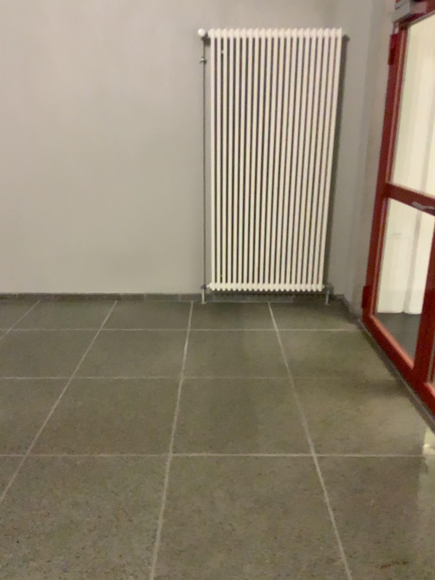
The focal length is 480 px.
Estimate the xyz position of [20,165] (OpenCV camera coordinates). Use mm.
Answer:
(-1609, -970, 3898)

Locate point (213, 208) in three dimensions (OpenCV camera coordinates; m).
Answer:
(-0.03, -0.61, 3.87)

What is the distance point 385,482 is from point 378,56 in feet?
8.92

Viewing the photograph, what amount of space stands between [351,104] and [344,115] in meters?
0.09

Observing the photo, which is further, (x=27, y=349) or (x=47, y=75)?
(x=47, y=75)

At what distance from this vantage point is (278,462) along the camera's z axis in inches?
85.7

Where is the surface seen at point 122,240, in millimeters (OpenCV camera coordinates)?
(-809, -373, 4082)

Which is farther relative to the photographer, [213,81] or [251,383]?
[213,81]

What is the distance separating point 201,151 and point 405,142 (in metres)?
1.56

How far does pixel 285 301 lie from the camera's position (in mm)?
4137

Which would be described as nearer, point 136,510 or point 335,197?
point 136,510

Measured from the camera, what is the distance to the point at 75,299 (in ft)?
13.8

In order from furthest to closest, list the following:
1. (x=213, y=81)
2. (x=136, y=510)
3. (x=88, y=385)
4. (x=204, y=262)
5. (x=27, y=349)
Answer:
(x=204, y=262) → (x=213, y=81) → (x=27, y=349) → (x=88, y=385) → (x=136, y=510)

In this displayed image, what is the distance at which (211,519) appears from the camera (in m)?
1.86

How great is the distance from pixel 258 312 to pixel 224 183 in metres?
1.09

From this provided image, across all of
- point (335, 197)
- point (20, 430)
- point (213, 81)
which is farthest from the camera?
point (335, 197)

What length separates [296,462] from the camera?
2180 mm

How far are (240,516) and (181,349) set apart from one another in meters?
1.55

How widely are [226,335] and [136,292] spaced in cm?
112

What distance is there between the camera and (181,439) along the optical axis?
234 cm

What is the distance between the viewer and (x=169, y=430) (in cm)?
241

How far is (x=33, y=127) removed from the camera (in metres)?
3.80

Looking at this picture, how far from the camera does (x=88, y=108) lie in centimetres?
374
